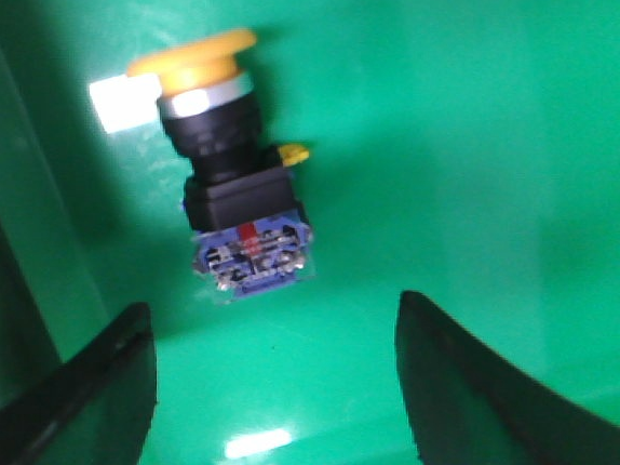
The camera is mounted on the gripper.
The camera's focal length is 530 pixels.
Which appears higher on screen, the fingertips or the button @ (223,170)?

the button @ (223,170)

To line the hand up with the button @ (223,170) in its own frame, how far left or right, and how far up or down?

1.7 cm to the left; 2.5 cm up

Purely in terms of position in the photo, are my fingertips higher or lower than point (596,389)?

higher

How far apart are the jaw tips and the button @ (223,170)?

5.3 cm

